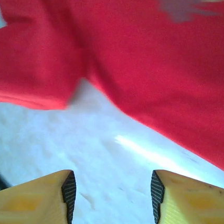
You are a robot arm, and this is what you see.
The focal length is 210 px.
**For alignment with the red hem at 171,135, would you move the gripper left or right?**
right

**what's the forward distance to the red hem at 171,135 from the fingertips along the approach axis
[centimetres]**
7.7

